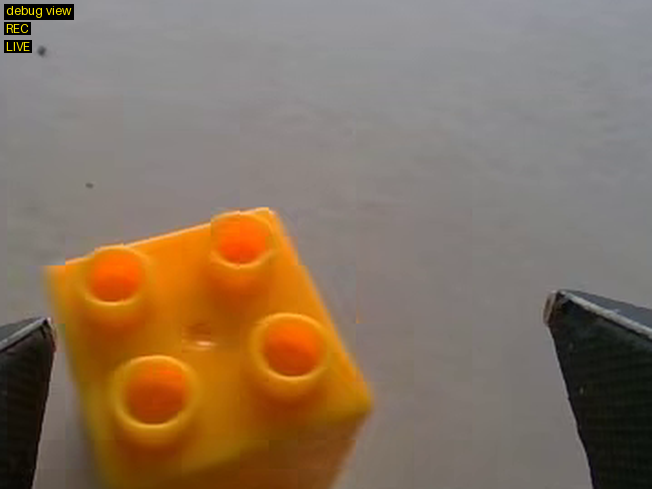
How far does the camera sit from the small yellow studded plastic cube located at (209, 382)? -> 9.0 cm.
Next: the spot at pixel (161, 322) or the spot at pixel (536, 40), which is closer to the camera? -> The spot at pixel (161, 322).
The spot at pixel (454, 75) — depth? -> 19.3 cm.
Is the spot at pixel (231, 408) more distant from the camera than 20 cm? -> No.
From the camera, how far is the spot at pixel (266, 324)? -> 9.0 cm.
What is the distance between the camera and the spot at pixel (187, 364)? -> 9.1 cm.
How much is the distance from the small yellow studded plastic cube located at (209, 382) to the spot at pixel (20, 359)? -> 2.5 cm.
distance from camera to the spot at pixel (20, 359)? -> 8.9 cm.
